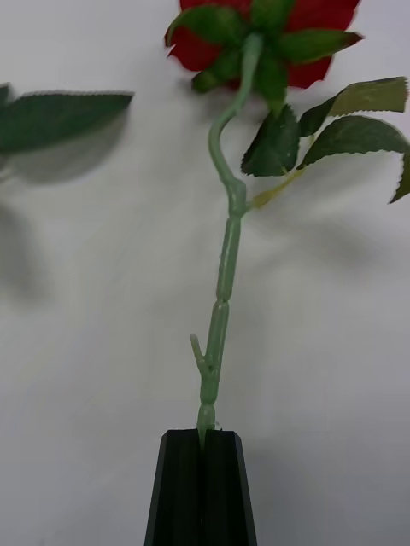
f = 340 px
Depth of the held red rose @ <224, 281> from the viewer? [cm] About 16.1cm
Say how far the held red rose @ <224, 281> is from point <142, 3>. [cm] About 18.5cm
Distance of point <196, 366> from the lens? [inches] About 5.9in
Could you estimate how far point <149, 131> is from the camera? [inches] About 7.1in
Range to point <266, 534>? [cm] About 13.3cm
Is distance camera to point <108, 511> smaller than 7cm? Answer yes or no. No
